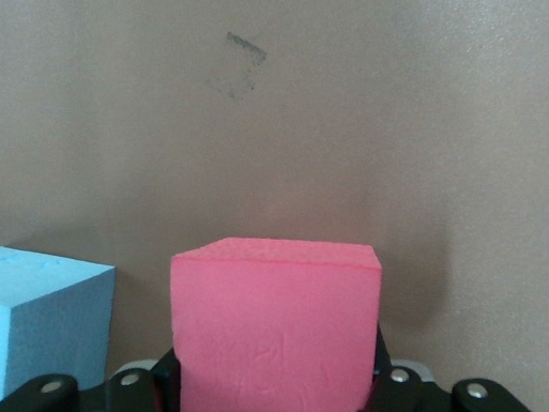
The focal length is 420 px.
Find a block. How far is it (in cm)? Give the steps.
Pixel: (276, 315)
Endpoints: (173, 343), (375, 343)
Size in the image = 375 − 173 = 202 px
True size ≈ 5.7 cm
Depth = focal length × true size ÷ size in the image = 420 × 5.7 ÷ 202 = 11.9 cm
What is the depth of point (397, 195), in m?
0.168
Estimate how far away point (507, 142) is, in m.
0.160
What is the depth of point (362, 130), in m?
0.169
